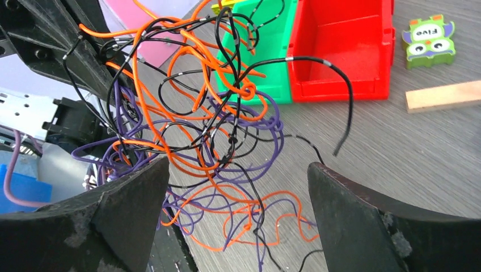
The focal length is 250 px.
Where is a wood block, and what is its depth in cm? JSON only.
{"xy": [450, 96], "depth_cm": 27.5}
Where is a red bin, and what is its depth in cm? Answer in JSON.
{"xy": [343, 29], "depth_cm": 39.9}
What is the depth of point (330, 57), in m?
0.388
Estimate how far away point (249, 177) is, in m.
0.364
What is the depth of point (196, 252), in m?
0.354
